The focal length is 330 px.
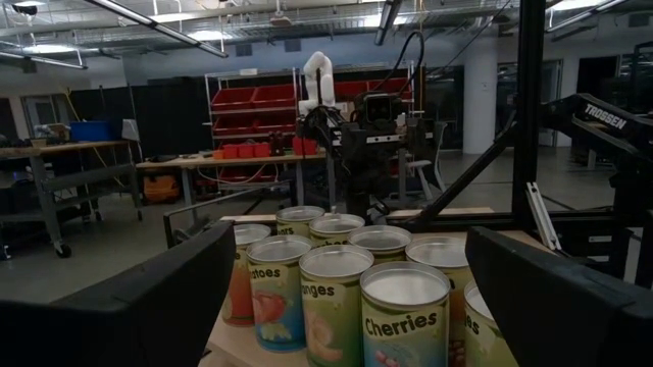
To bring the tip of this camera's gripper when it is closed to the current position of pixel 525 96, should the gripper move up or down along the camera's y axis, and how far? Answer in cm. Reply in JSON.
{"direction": "up", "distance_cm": 20.1}

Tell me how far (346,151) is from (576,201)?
3609mm

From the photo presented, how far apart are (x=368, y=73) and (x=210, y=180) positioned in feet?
7.137

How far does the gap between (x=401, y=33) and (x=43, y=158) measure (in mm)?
4875

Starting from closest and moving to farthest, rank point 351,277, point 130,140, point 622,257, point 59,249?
point 351,277
point 622,257
point 59,249
point 130,140

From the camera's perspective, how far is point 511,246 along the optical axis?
89 mm

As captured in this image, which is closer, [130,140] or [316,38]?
[130,140]

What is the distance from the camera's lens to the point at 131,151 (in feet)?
12.373

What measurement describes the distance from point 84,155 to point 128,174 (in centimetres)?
52.7

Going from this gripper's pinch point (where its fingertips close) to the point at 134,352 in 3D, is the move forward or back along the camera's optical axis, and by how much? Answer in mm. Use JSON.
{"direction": "back", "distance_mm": 52}

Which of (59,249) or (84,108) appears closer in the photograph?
(59,249)

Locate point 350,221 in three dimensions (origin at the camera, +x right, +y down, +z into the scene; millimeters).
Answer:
(26, 43, 402)

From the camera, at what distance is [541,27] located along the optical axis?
63.8cm

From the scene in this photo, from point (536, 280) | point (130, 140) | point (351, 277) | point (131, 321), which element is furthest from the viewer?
point (130, 140)

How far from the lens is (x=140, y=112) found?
166.34 inches

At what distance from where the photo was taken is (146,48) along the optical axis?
5084 millimetres

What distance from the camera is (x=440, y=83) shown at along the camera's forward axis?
5210mm

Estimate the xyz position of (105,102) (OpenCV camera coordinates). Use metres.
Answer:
(-3.100, -1.170, 4.547)

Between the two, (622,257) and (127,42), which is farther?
(127,42)

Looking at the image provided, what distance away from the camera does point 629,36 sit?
4.785 m

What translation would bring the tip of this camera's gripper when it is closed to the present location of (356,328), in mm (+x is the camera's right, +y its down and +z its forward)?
(13, 101, 168)

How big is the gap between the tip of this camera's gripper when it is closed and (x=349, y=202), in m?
0.625

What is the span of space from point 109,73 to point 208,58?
157.0cm

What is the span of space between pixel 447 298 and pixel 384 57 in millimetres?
5435

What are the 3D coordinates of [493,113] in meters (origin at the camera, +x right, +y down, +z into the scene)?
(2.575, -1.140, 5.137)

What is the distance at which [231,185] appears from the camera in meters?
3.548

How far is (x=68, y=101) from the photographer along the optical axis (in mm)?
4639
